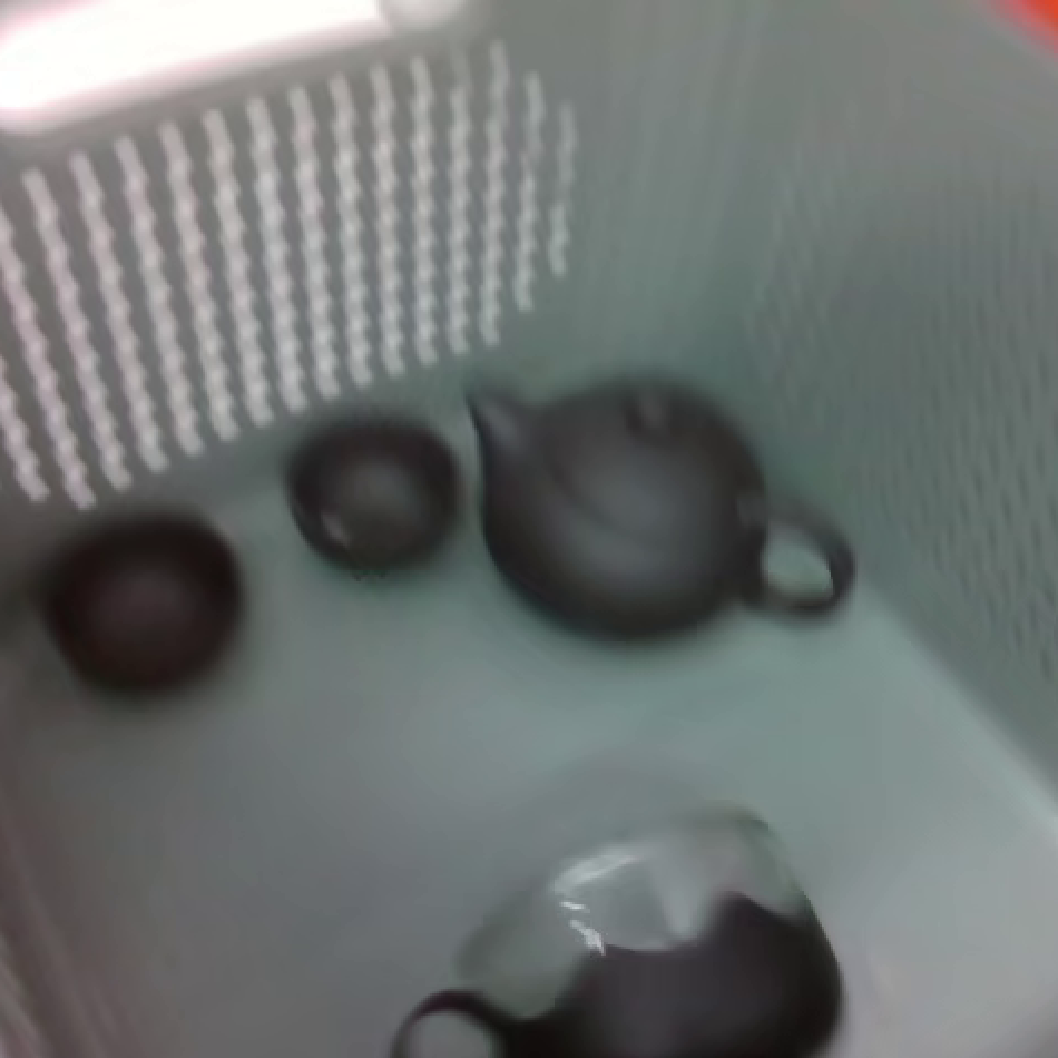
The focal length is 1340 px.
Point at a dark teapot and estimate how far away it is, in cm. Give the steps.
Location: (622, 508)
Endpoints: (654, 380), (672, 629)
Span in the image = √((672 − 654)² + (629 − 380)²) = 250 px
Real span ≈ 6.7 cm
Distance = focal length × real span / span in the image = 1340 × 6.7 / 250 = 35.9 cm
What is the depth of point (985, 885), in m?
0.35
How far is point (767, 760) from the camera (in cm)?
36.4
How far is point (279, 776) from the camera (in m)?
0.34
